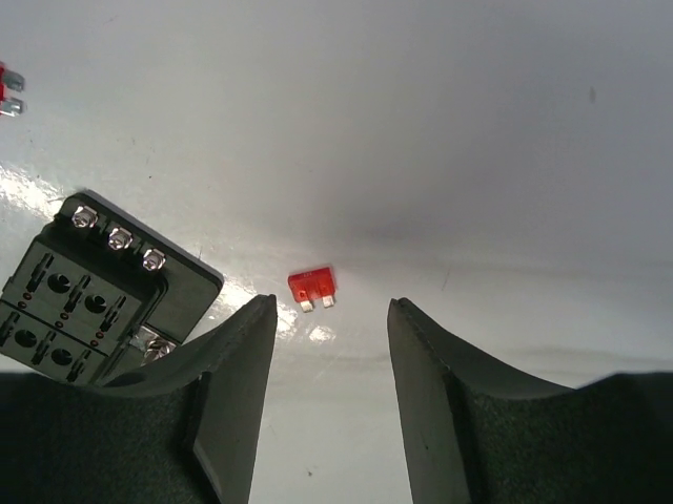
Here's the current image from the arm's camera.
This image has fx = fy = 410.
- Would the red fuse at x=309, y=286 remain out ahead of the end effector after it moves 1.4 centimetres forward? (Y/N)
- Y
